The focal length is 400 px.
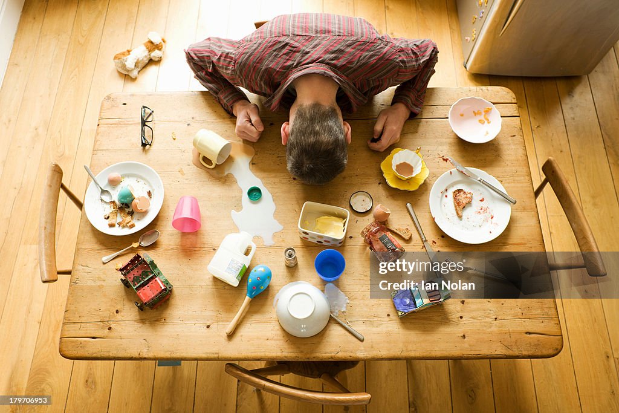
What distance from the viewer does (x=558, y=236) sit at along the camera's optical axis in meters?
2.00

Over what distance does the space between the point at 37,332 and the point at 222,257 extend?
1.28 metres

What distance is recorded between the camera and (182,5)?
8.20ft

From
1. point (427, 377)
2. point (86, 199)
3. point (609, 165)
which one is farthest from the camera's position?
point (609, 165)

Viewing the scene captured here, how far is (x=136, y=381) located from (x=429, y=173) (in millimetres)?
1524

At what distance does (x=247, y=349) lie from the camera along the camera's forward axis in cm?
111

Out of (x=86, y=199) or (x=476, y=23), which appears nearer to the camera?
(x=86, y=199)

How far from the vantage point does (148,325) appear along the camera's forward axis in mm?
1143

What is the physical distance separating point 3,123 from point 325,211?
205cm

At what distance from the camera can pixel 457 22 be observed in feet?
7.97

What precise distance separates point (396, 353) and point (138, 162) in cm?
101

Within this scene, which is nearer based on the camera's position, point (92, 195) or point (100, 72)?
point (92, 195)

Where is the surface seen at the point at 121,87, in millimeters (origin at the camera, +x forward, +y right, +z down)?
(2293, -1080, -683)

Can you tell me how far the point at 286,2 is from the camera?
8.10 feet

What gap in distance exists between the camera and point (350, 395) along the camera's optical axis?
39.9 inches

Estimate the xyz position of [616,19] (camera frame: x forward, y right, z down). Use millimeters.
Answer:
(1921, 1474, -897)

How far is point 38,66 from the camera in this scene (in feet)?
7.70

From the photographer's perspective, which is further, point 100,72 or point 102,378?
point 100,72

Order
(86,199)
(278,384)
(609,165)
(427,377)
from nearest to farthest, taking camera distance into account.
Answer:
(278,384)
(86,199)
(427,377)
(609,165)

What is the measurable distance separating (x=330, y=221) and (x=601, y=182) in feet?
5.51

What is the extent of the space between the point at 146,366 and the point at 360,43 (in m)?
1.60

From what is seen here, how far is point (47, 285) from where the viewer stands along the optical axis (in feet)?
6.37

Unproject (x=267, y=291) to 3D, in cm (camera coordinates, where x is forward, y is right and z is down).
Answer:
(118, -12, 25)
